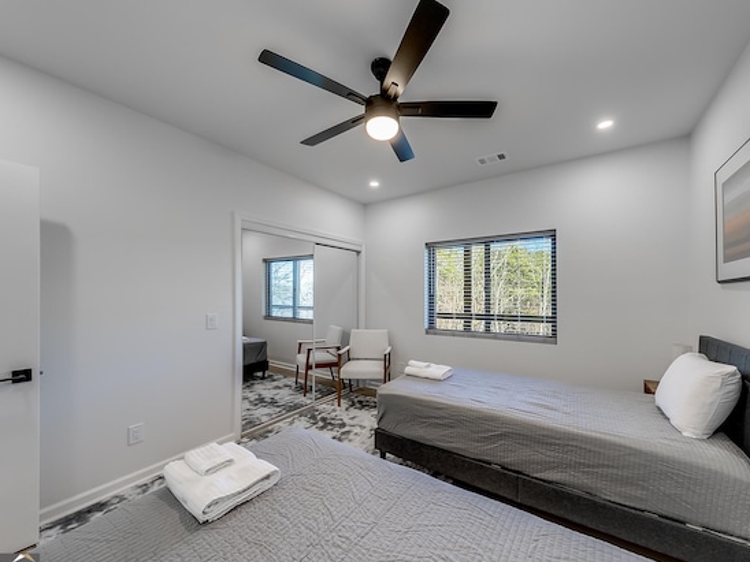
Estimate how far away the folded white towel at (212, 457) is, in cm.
133.7
